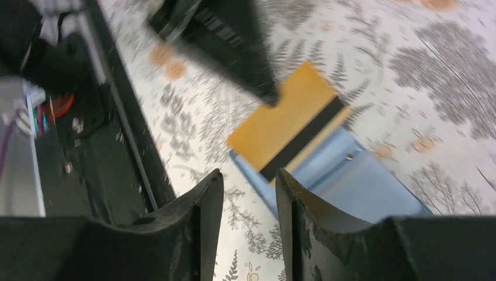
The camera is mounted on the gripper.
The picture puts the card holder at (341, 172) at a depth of 224 mm.
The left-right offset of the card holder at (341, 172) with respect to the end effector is 82 mm right.
